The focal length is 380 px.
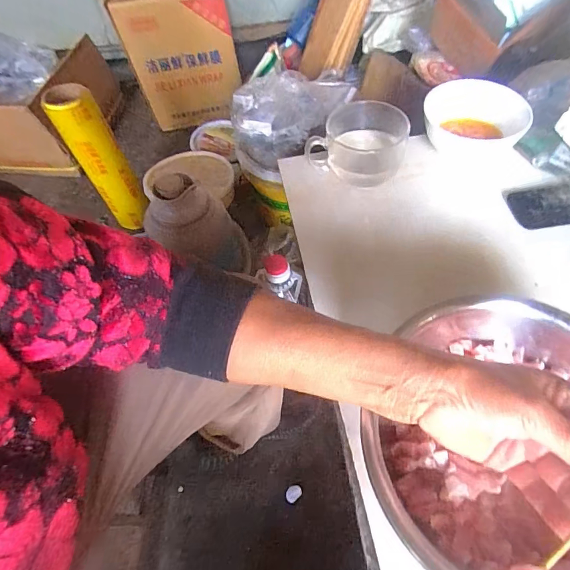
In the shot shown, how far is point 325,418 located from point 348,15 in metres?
1.147

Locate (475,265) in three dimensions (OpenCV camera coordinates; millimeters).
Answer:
(261, -26, 493)

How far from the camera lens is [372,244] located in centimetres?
53.7

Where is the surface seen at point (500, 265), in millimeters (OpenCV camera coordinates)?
(286, -26, 476)

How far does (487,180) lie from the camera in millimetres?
510

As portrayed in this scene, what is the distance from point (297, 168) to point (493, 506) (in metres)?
0.436

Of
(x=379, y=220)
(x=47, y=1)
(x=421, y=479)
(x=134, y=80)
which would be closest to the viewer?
(x=421, y=479)

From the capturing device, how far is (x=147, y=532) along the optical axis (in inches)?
27.25

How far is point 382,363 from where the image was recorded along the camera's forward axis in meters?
0.247

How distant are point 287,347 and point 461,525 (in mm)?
186

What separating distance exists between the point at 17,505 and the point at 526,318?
1.230ft

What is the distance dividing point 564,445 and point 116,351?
288 mm

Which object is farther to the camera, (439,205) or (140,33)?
(140,33)

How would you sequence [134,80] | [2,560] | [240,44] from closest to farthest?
[2,560], [134,80], [240,44]

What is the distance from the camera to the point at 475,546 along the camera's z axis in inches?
10.32

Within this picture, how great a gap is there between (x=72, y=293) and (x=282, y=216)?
2.276 feet

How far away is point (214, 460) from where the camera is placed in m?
0.741

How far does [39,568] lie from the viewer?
0.238 meters

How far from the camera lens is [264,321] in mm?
282

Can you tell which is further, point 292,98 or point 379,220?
point 292,98

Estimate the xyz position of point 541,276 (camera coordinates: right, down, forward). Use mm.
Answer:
(324, -10, 447)

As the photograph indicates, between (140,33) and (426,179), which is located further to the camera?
(140,33)

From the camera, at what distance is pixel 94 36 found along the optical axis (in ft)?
3.580
